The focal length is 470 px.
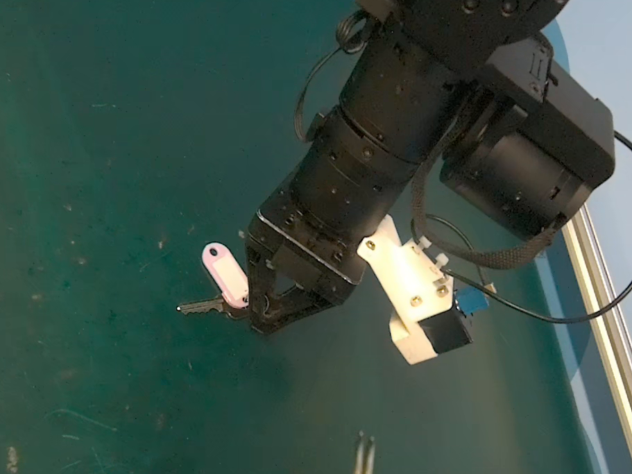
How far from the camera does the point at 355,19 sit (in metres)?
0.231

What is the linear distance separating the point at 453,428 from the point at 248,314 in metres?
0.225

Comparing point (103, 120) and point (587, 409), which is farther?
point (587, 409)

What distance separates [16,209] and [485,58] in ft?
0.841

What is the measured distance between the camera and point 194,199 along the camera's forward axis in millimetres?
344

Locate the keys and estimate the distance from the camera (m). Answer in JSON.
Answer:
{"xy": [225, 274], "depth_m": 0.302}

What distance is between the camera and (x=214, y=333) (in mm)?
312

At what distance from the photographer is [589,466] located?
0.508 m

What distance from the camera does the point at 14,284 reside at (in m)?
0.259

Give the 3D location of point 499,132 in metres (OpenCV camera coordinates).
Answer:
(0.087, -0.045, 0.219)

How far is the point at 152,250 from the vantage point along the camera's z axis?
12.25 inches

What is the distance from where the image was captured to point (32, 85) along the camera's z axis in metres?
0.308

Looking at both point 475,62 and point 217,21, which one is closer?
point 475,62

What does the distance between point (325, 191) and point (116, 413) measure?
0.164m

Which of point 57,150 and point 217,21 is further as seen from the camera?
point 217,21

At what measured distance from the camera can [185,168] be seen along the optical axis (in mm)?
351

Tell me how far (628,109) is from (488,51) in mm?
513

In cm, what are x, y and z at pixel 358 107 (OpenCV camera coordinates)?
(2.2, -5.8, 23.1)
